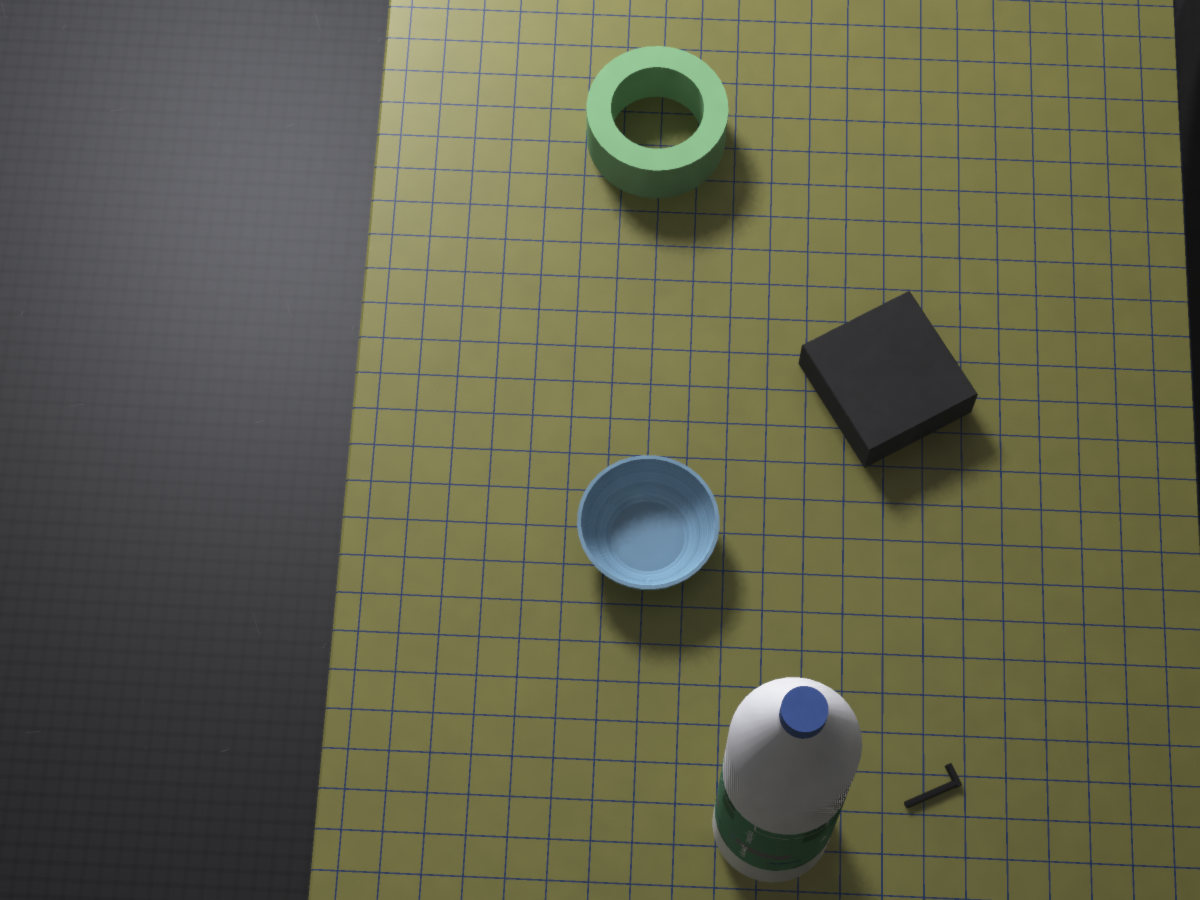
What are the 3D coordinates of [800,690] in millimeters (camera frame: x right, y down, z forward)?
(126, 151, 1545)

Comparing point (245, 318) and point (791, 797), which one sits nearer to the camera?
point (791, 797)

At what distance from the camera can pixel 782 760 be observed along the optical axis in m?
1.57

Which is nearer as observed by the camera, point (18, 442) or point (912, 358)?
point (912, 358)

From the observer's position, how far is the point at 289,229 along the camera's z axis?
2.72m

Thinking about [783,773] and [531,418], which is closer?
[783,773]

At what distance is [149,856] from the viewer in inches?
96.72

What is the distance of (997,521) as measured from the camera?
191.9 cm

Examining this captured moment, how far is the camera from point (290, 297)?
2.69 meters

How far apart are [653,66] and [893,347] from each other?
0.31 meters

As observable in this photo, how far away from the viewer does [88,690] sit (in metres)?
2.52

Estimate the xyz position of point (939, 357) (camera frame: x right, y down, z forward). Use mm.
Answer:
(267, -73, 1929)

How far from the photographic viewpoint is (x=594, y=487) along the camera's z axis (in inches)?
74.52

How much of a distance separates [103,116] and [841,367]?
117.1cm

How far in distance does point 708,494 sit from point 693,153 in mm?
291

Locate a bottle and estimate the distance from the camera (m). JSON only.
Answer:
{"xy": [784, 778], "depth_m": 1.581}

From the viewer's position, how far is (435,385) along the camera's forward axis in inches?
77.19

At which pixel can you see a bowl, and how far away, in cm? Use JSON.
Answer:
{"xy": [648, 522], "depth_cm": 191.3}

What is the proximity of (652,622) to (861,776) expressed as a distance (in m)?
0.20
